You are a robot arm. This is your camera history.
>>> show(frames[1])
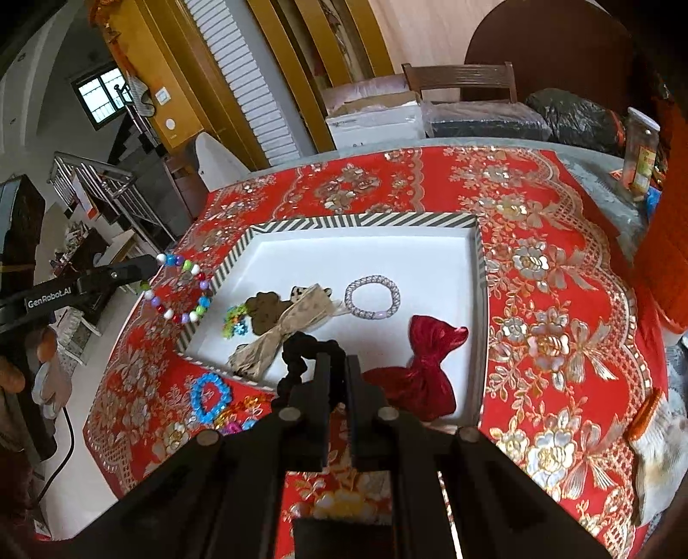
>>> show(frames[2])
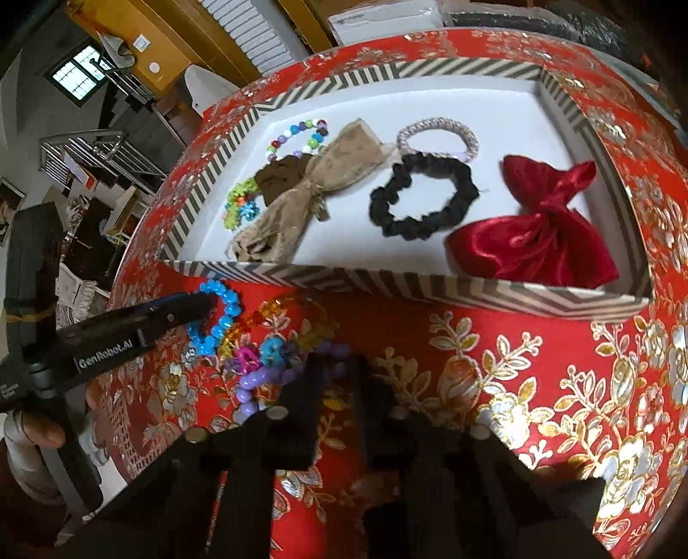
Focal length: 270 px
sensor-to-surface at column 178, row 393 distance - 17.8 cm
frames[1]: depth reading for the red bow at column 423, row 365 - 19.1 cm
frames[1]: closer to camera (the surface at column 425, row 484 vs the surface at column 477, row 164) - the surface at column 425, row 484
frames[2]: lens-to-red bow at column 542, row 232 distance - 9.1 cm
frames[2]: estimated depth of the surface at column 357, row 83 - 20.3 cm
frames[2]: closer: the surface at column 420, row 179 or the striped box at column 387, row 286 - the striped box at column 387, row 286
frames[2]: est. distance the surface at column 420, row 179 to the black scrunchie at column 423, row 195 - 1.5 cm
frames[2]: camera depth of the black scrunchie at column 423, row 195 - 14.6 cm
